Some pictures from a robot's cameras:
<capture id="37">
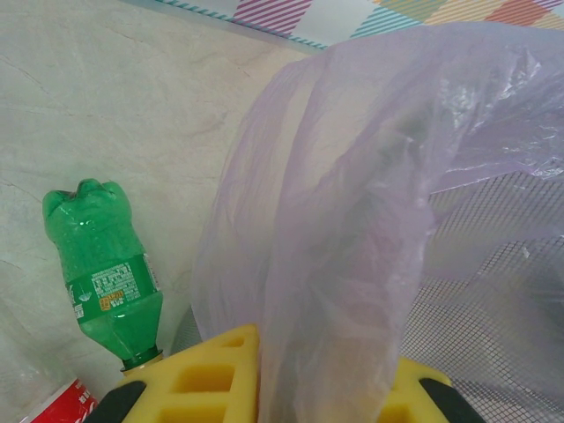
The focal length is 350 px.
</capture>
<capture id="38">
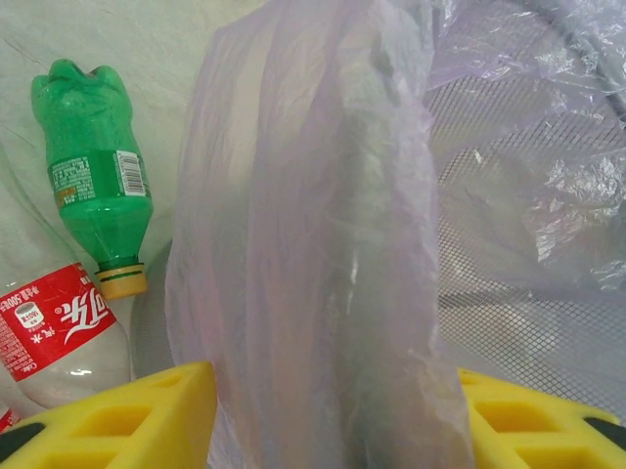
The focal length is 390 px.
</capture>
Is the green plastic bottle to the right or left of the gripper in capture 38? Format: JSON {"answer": "left"}
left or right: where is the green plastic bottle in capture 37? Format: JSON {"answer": "left"}
